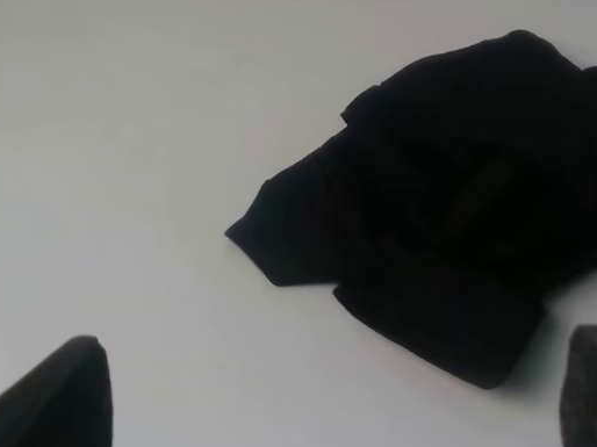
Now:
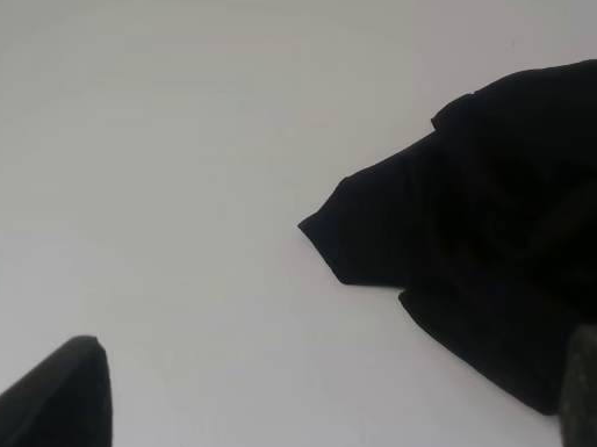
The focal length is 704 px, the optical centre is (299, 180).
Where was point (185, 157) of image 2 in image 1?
[100, 179]
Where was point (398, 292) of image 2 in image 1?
[331, 287]
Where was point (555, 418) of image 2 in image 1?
[495, 390]
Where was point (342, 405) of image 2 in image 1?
[287, 409]
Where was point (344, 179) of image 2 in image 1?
[265, 182]
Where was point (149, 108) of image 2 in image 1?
[56, 133]
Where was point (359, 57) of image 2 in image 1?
[267, 59]
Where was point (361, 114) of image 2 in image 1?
[276, 116]
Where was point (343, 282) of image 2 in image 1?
[275, 284]
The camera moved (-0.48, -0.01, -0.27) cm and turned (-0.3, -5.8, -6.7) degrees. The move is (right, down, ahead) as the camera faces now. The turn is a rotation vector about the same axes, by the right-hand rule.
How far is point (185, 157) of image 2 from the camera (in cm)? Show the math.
Match in image 1: (100, 179)
Lens distortion: small
Without the rotation = (100, 179) rotated by (0.3, 5.8, 6.7) degrees = (177, 157)
Parallax in x = 177 - 185 = -8 px, too small to triangulate
Estimated depth ≈ 50.4 cm
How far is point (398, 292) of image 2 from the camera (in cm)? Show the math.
Match in image 1: (331, 287)
Lens distortion: small
Without the rotation = (331, 287) rotated by (0.3, 5.8, 6.7) degrees = (390, 291)
Parallax in x = 390 - 398 = -8 px, too small to triangulate
Estimated depth ≈ 43.0 cm
